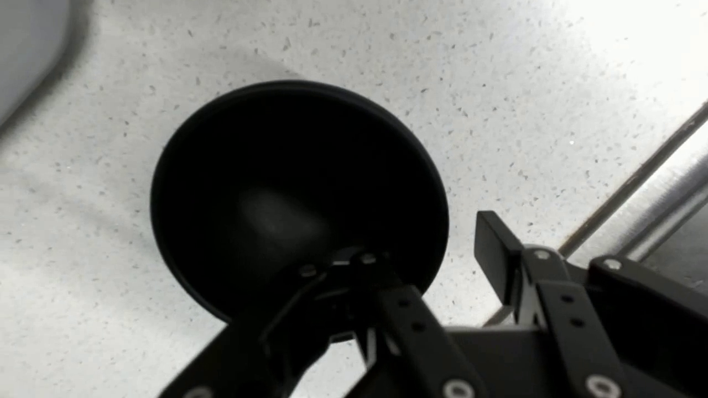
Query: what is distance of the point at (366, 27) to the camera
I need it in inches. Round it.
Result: 7 in
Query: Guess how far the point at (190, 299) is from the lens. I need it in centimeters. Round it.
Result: 26 cm
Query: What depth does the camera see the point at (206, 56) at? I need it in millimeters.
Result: 196 mm
